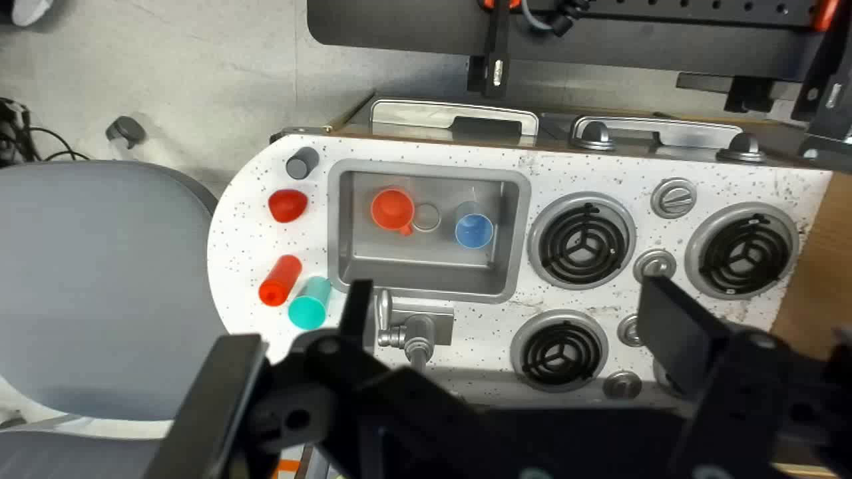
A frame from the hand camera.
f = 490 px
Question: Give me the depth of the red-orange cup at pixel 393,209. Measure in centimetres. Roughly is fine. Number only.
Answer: 66

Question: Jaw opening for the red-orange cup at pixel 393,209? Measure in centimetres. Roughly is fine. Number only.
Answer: 6

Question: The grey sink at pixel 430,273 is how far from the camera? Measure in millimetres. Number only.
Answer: 700

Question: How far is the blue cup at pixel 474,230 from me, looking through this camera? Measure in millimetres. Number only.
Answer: 635

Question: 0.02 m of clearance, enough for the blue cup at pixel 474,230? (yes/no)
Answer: no

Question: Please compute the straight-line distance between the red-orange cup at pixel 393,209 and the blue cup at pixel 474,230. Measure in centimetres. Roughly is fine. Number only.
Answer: 11

